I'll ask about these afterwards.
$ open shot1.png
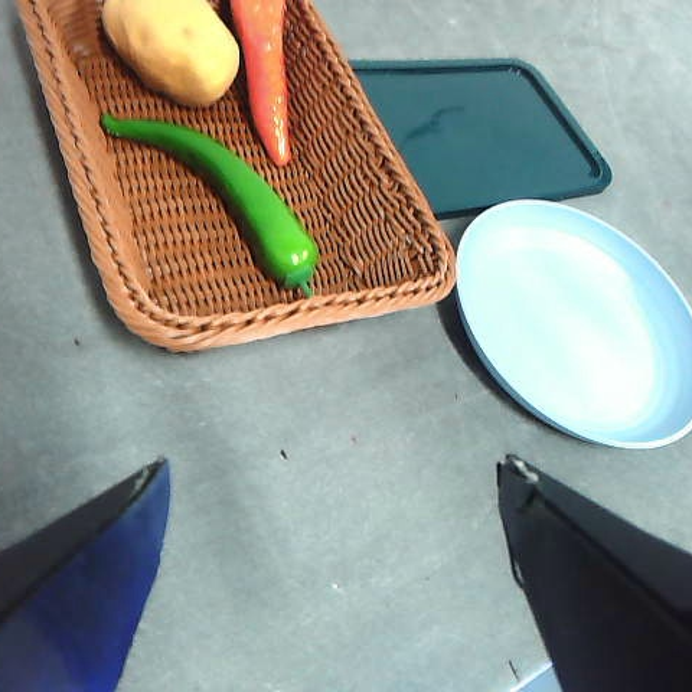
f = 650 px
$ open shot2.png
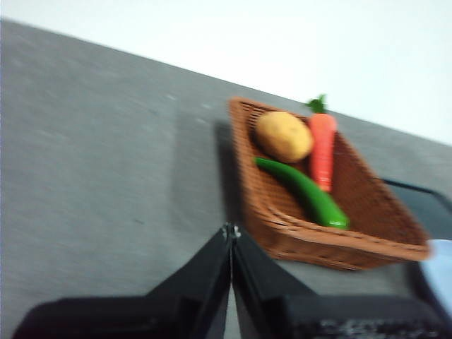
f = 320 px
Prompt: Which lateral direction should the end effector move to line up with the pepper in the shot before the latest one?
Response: left

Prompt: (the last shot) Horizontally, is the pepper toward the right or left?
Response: right

